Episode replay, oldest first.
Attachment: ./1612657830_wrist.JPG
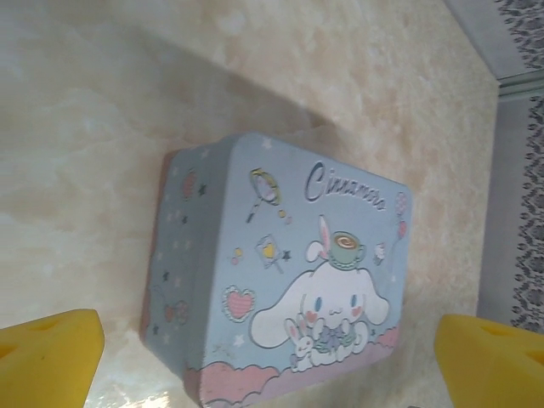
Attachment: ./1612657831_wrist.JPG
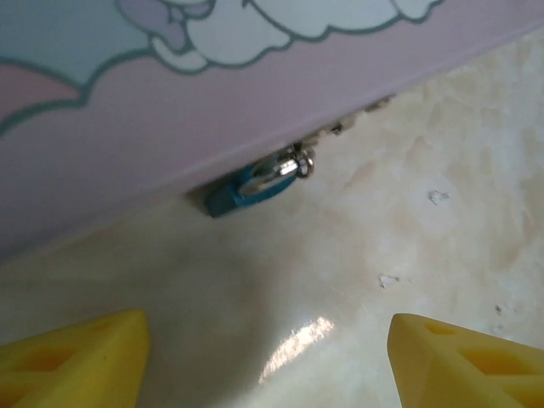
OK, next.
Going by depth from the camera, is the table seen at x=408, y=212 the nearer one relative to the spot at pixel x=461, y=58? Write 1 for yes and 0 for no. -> 0
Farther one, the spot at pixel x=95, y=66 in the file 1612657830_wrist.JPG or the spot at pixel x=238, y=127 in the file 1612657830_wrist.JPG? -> spot at pixel x=238, y=127 in the file 1612657830_wrist.JPG
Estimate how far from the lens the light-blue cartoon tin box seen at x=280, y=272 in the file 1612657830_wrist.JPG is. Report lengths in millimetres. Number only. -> 168
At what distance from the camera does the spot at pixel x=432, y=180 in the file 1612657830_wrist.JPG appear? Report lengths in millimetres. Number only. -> 458
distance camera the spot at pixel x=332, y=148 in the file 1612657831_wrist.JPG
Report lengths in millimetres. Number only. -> 138
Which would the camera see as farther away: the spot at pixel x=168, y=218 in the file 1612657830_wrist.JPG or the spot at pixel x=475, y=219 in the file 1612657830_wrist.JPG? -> spot at pixel x=475, y=219 in the file 1612657830_wrist.JPG
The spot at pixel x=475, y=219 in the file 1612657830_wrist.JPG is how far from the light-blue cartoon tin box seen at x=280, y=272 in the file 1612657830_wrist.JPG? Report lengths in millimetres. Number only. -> 548
